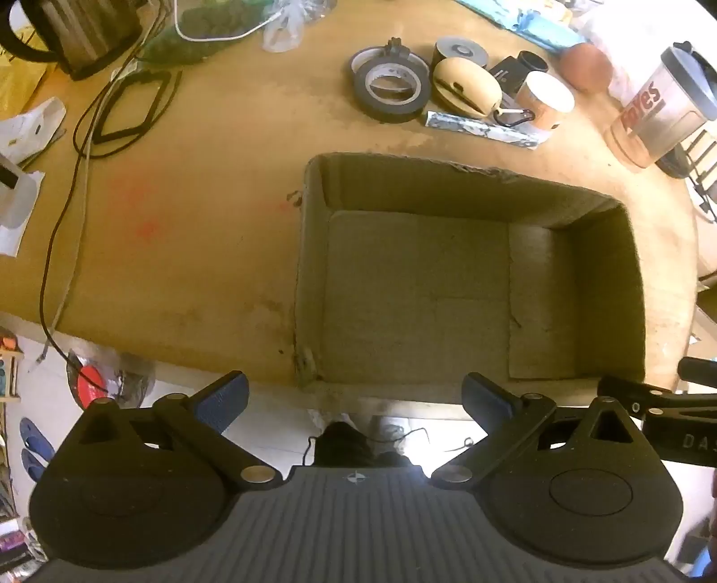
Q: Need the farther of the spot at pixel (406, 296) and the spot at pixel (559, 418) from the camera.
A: The spot at pixel (406, 296)
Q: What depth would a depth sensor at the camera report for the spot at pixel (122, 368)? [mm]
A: 227 millimeters
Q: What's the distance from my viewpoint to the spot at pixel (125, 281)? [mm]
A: 237 millimeters
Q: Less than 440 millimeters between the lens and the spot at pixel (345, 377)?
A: Yes
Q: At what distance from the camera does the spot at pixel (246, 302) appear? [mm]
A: 238 millimeters
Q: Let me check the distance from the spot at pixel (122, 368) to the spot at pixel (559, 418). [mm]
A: 296 millimeters
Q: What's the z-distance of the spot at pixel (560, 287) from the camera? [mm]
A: 245 millimeters
